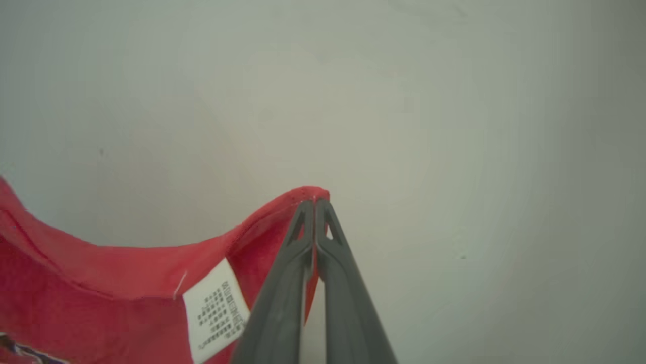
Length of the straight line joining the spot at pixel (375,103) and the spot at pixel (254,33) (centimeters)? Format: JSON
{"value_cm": 22.9}
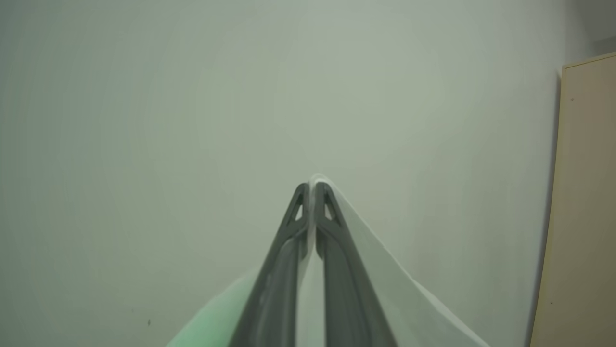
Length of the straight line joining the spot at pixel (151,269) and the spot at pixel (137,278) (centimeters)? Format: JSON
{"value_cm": 2.3}
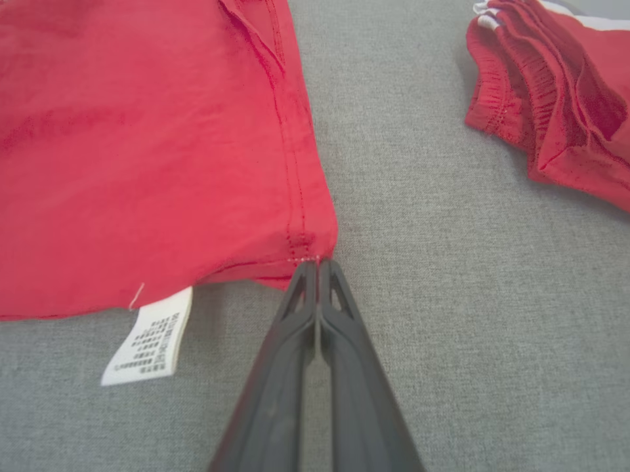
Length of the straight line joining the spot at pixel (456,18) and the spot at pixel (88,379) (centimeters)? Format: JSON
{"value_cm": 35.9}
